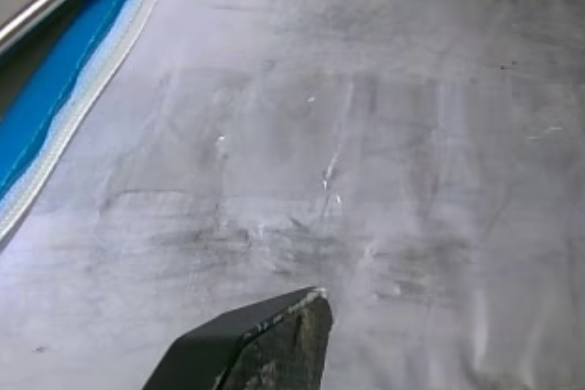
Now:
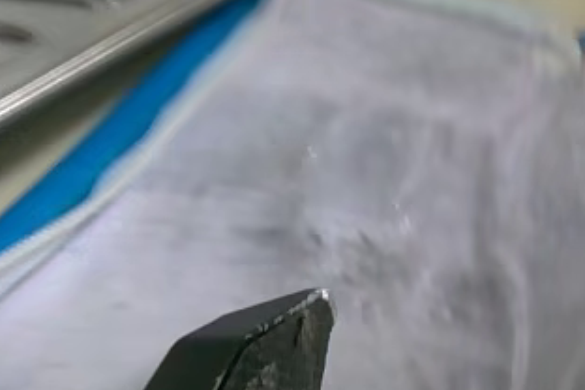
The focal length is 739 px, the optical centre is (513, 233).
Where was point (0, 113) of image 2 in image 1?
out of view
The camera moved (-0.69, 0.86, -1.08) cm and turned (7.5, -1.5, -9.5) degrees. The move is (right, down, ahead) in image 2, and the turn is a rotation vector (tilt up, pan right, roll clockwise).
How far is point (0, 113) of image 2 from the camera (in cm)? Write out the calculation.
Same point in image 1: out of view, so can't triangulate
Depth ~ 13.9 cm
